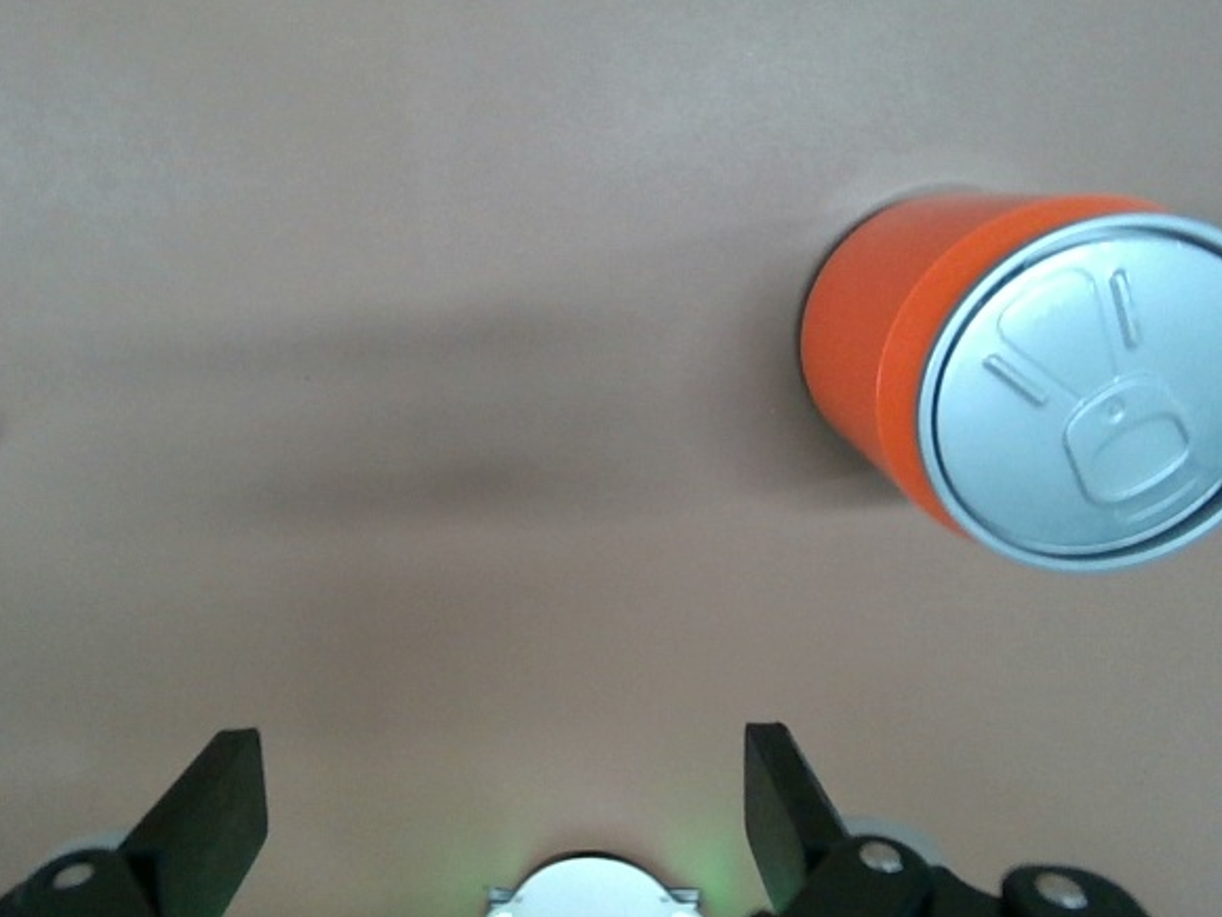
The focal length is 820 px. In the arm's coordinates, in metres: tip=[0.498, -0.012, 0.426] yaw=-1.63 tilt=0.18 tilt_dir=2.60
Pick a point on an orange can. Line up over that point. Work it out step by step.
Orange can: pixel (1014, 350)
Where the gripper would land: (588, 358)
Error right in the picture ≈ 0.197 m
Error up in the picture ≈ 0.039 m
Picture right, in the arm's axes = (cos(yaw), sin(yaw)) = (cos(-1.63), sin(-1.63)) = (-0.059, -0.998)
Picture up, in the arm's axes = (-sin(yaw), cos(yaw)) = (0.998, -0.059)
Move = error right · picture right + error up · picture up = 0.197 · (-0.059, -0.998) + 0.039 · (0.998, -0.059) = (0.027, -0.199) m
Target = tip + move = (0.498, -0.012) + (0.027, -0.199) = (0.525, -0.211) m
Distance to move = √(0.027² + (-0.199)²) = 0.201 m
Lined up to begin with (within 0.02 m)? 0.201 ≥ 0.02, so no
